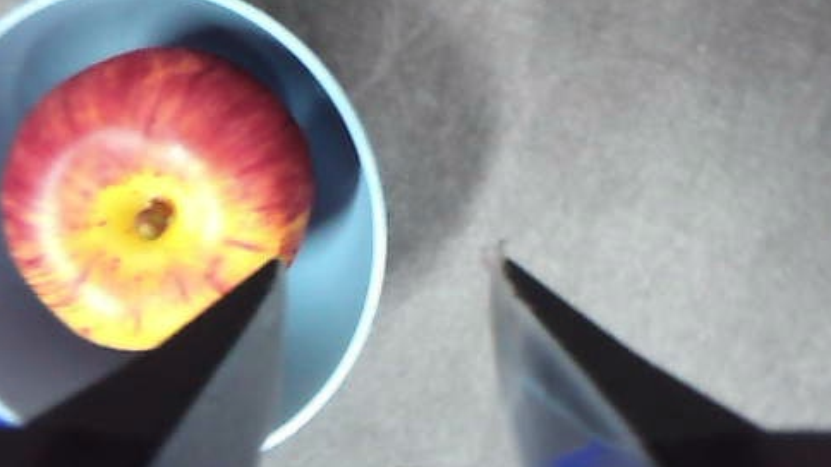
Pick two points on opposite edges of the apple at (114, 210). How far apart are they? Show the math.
Real span ≈ 7.3 cm
Opposite edges: (20, 269), (282, 105)
Apparent span = √((282 - 20)² + (269 - 105)²) = 309 px
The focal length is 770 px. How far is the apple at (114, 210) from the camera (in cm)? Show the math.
Distance from the camera = focal length · real span / apparent span = 770 · 7.3 / 309 = 18.2 cm
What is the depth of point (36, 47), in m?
0.203
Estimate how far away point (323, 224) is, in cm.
23.1
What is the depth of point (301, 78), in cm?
22.1
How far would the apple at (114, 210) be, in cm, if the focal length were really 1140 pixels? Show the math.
Distance from the camera = focal length · real span / apparent span = 1140 · 7.3 / 309 = 26.9 cm
